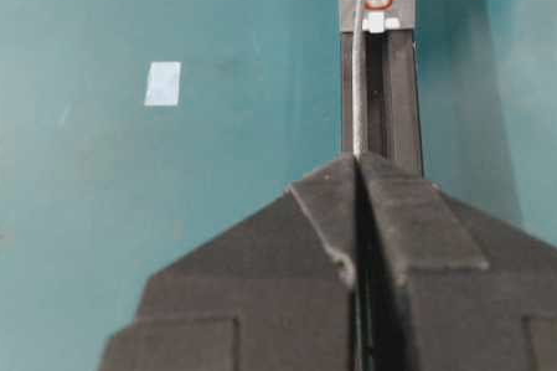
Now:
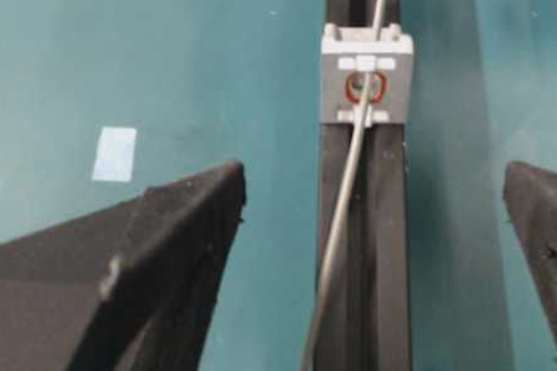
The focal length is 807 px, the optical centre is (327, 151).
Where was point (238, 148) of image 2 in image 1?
[270, 73]
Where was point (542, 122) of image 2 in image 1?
[540, 37]
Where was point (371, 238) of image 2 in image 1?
[388, 122]
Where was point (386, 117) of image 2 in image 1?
[397, 23]
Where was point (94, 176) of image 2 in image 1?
[147, 103]
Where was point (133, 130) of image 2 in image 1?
[177, 64]
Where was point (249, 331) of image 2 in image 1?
hidden
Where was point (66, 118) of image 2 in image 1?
[118, 56]
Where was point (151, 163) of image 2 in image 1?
[196, 88]
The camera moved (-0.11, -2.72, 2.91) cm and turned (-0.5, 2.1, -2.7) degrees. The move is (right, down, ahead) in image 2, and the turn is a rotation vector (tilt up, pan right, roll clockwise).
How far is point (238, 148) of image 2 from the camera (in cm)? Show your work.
Same point in image 1: (270, 73)
Lens distortion: small
Without the rotation = (270, 73) rotated by (0.5, -2.1, 2.7) degrees = (244, 62)
Disparity in y = 62 - 148 = -86 px
Pixels from centre = 62 - 151 = -89 px
Depth = (focal length * move down - pixels from centre * move ahead) / disparity = (807 * (-2.72) - (-89) * 2.91) / (-86) = (-2195.04 - (-258.99)) / (-86) = -1936.05 / (-86) = 22.5 cm
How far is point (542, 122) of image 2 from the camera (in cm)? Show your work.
Same point in image 1: (540, 37)
Lens distortion: small
Without the rotation = (540, 37) rotated by (0.5, -2.1, 2.7) degrees = (514, 40)
Disparity in y = 40 - 122 = -82 px
Pixels from centre = 40 - 151 = -111 px
Depth = (focal length * move down - pixels from centre * move ahead) / disparity = (807 * (-2.72) - (-111) * 2.91) / (-82) = (-2195.04 - (-323.01)) / (-82) = -1872.03 / (-82) = 22.8 cm
